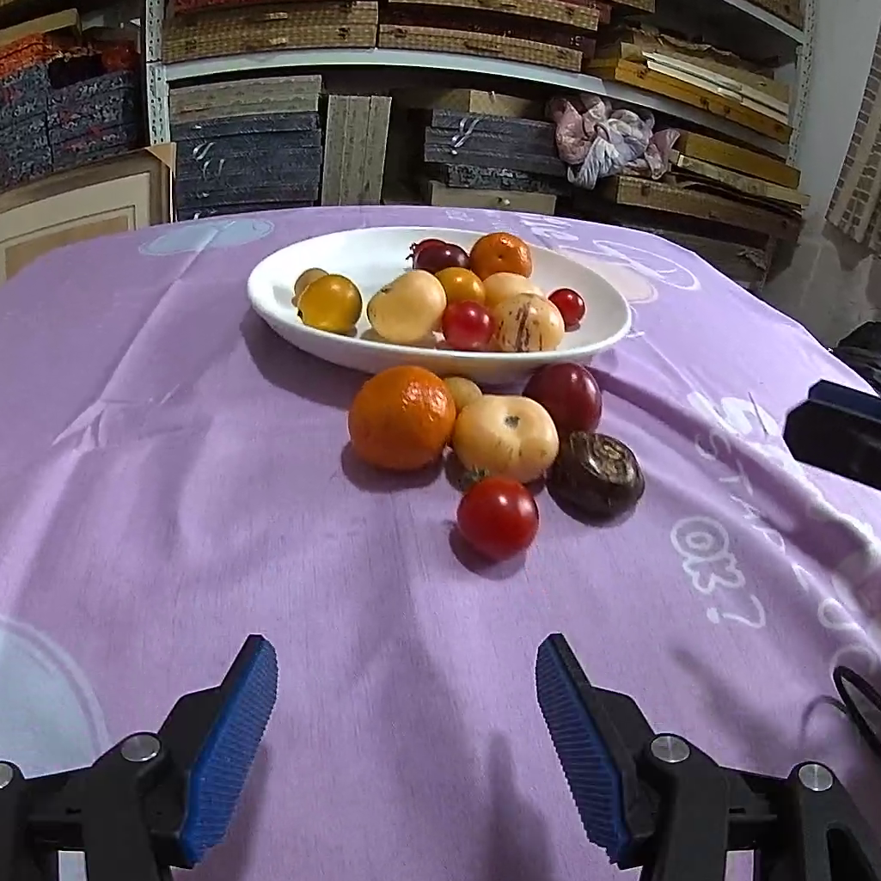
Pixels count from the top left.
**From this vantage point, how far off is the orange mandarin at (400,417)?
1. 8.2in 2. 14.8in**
1. 8.2in

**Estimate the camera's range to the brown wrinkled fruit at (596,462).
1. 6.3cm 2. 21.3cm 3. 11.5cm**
2. 21.3cm

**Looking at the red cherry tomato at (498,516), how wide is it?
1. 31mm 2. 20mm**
1. 31mm

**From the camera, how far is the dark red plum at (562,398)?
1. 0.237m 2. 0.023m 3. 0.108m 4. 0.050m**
1. 0.237m

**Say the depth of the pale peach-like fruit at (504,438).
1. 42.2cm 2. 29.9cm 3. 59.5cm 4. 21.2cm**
4. 21.2cm

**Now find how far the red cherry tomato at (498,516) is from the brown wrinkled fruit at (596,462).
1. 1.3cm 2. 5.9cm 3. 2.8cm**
2. 5.9cm

